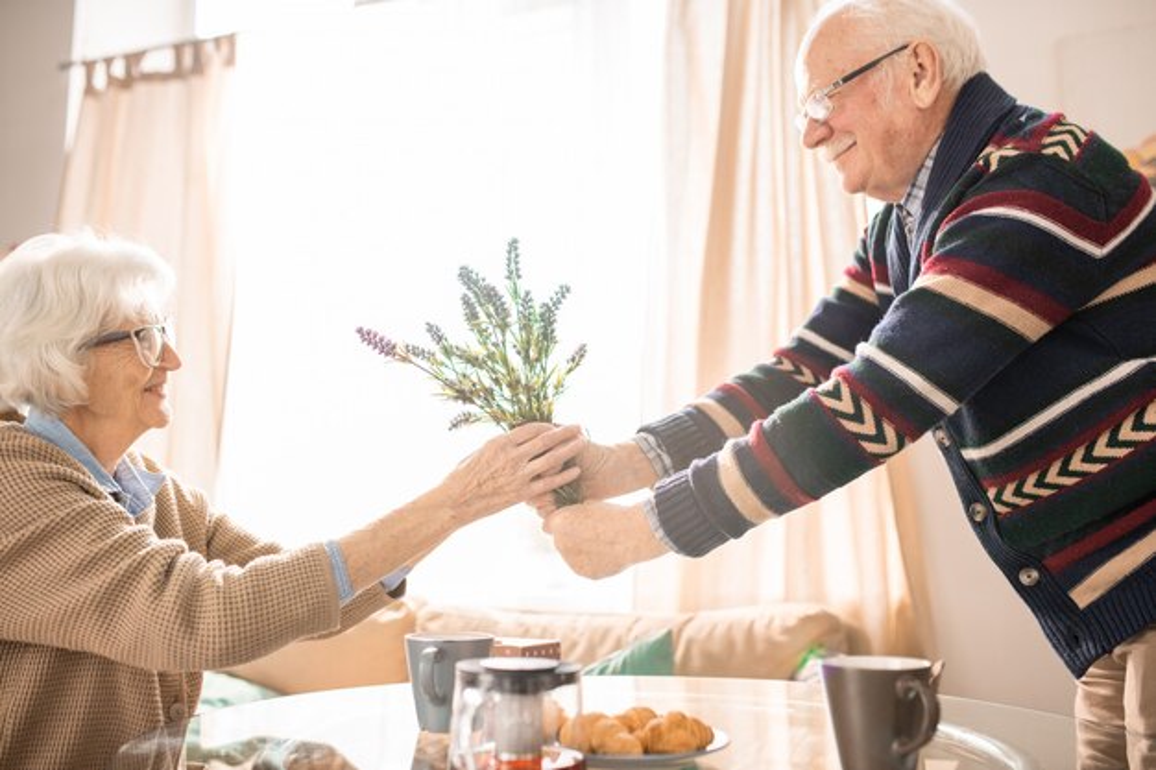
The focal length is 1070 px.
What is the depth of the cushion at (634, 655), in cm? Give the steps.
Edges: (583, 668), (675, 668)
Real span ≈ 24.1 cm
Apparent span = 675 − 583 = 92 px
Distance from the camera = focal length × real span / apparent span = 1070 × 24.1 / 92 = 280.3 cm
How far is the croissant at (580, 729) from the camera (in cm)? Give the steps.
Edges: (597, 711), (578, 750)
Real span ≈ 3.6 cm
Apparent span = √((597 − 578)² + (750 − 711)²) = 43 px
Distance from the camera = focal length × real span / apparent span = 1070 × 3.6 / 43 = 89.6 cm
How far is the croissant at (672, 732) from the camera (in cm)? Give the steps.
Edges: (640, 737), (711, 728)
Real span ≈ 7.7 cm
Apparent span = √((711 − 640)² + (737 − 728)²) = 72 px
Distance from the camera = focal length × real span / apparent span = 1070 × 7.7 / 72 = 114.4 cm
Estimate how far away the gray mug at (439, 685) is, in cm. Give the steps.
Edges: (447, 633), (447, 732)
Real span ≈ 11.4 cm
Apparent span = 732 − 633 = 99 px
Distance from the camera = focal length × real span / apparent span = 1070 × 11.4 / 99 = 123.2 cm
